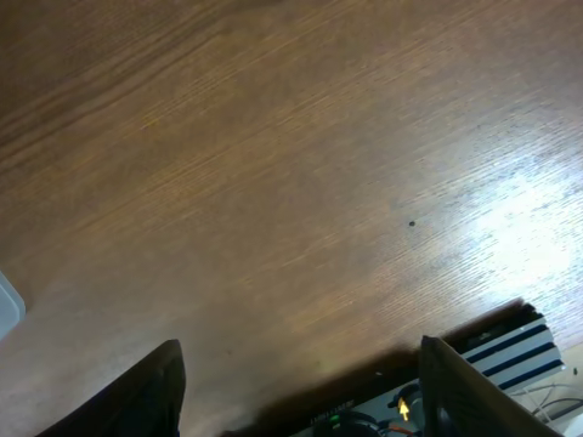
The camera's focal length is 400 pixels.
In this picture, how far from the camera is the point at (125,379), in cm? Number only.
7.3
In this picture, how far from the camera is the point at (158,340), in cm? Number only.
35.8
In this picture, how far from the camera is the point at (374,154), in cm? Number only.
31.5
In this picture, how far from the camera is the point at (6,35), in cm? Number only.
29.2
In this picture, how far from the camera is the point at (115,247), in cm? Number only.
33.5
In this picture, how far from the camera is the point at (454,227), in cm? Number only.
33.1
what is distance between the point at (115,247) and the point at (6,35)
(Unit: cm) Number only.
17.8
